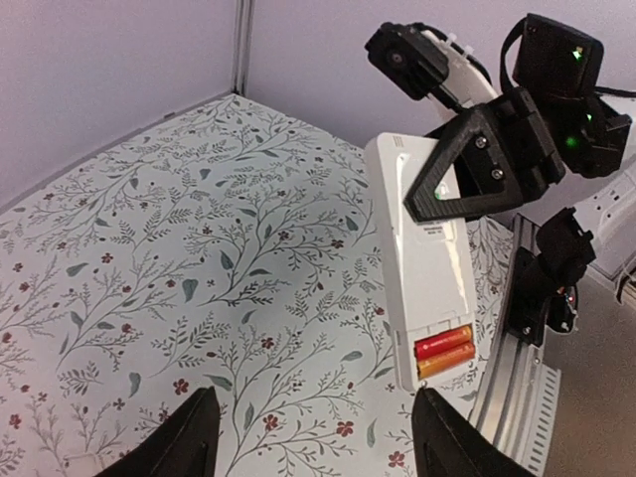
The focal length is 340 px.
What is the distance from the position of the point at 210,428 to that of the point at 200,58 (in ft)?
2.503

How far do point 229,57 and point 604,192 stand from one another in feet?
2.653

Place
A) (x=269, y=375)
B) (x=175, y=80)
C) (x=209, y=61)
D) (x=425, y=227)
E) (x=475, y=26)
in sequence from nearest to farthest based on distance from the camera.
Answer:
(x=425, y=227), (x=269, y=375), (x=475, y=26), (x=175, y=80), (x=209, y=61)

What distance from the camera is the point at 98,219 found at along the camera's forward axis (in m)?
0.425

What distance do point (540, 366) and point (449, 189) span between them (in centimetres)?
37.2

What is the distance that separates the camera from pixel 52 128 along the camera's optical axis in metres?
0.441

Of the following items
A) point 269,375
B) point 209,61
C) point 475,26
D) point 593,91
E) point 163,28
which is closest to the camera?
point 593,91

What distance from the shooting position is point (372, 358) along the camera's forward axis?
360mm

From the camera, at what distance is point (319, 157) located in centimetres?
62.2

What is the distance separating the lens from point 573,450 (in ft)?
0.940

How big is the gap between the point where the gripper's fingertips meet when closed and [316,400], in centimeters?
25.2

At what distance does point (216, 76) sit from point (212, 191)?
39.2 cm

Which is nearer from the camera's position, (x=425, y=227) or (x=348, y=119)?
(x=425, y=227)

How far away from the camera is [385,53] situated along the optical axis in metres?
0.197

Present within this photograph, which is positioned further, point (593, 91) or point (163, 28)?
point (163, 28)

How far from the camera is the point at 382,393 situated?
33.2 centimetres

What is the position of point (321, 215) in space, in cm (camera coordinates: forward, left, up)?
(51.0, -1.0, 2.8)

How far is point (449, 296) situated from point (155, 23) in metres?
0.668

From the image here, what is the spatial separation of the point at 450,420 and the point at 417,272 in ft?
0.311

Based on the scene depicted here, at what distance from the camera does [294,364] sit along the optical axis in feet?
1.118

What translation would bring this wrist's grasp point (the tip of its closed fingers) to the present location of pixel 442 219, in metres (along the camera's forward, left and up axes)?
(0.074, -0.065, 0.060)

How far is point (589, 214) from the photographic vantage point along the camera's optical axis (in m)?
0.345

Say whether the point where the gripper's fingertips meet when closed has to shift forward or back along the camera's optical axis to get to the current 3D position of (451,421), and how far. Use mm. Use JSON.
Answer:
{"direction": "back", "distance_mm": 22}

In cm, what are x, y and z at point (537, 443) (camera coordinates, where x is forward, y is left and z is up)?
(29.6, -26.9, -25.5)

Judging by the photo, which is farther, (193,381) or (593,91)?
(193,381)

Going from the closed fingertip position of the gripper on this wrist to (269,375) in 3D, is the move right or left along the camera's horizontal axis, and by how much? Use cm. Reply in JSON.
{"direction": "left", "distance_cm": 4.7}

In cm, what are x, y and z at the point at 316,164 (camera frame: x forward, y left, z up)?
(60.3, -0.2, 12.4)
